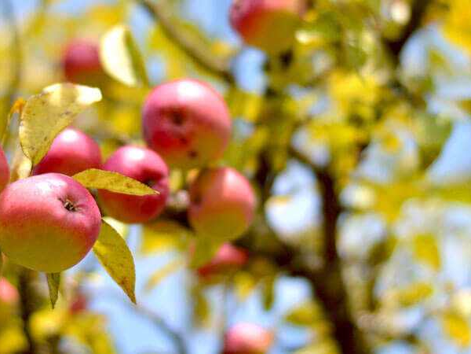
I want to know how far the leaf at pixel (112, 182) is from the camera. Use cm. approximately 52.2 centimeters
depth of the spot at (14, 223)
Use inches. approximately 19.2 inches
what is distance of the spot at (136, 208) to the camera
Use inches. approximately 23.2 inches
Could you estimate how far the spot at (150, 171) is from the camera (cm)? approximately 61.2 centimeters
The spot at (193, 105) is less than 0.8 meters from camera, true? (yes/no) yes
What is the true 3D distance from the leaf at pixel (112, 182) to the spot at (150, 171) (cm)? approximately 9.2 centimeters
